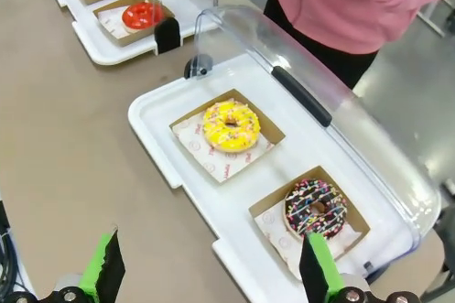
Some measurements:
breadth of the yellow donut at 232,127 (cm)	9.1
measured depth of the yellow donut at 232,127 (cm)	54.9
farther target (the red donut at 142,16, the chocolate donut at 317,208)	red donut
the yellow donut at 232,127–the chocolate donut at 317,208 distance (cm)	19.3
